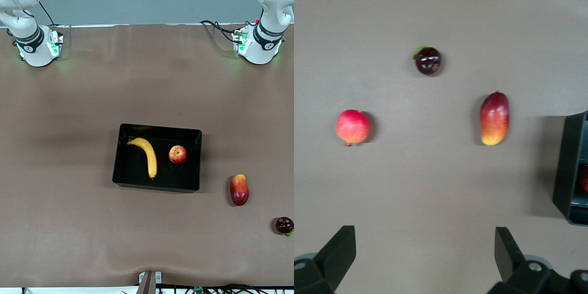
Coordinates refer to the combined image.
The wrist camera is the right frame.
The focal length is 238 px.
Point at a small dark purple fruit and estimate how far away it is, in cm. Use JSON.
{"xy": [427, 61], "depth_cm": 52.7}
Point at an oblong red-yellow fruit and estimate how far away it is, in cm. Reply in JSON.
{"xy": [494, 118], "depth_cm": 52.5}
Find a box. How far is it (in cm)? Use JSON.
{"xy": [566, 159], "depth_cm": 53.4}
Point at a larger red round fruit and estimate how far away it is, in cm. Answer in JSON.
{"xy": [353, 127], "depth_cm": 53.3}
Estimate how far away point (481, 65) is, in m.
0.567
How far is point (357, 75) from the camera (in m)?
0.587
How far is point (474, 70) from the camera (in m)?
0.569
